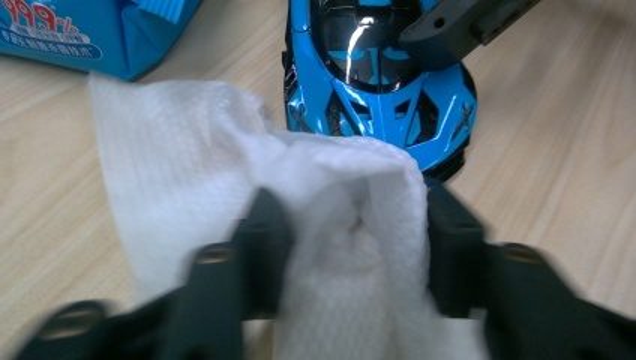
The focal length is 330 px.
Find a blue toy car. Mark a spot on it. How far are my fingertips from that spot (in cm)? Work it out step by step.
Where the fingertips would meet: pixel (346, 201), depth: about 11.4 cm
Blue toy car: pixel (360, 92), depth: about 11.2 cm
Ahead = object depth - fingertip depth = 11.2 - 11.4 = -0.2 cm
Right of the fingertips: about 0.5 cm
Down from the fingertips: about -3.8 cm
Total distance = sqrt(ahead^2 + right^2 + down^2) = sqrt((-0.2)^2 + 0.5^2 + (-3.8)^2) = 3.8 cm
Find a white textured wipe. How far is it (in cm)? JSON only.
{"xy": [192, 149], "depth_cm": 10.1}
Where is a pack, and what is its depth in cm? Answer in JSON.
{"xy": [107, 36], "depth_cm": 11.4}
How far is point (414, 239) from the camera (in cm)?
8.0
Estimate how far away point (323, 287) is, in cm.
8.6
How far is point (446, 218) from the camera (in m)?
0.073
